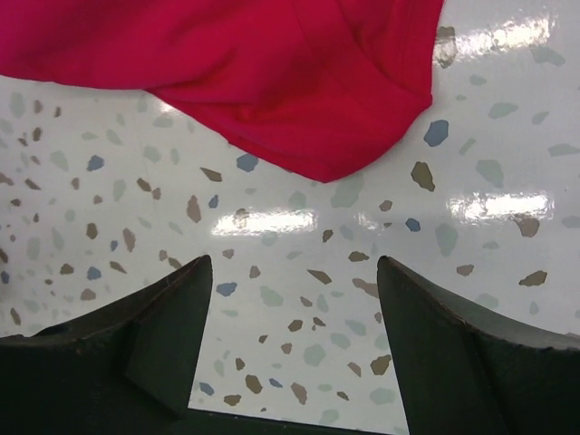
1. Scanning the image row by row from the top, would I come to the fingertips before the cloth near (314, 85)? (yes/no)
no
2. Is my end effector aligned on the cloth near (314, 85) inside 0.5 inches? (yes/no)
no
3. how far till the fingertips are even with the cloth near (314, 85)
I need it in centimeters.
10.5
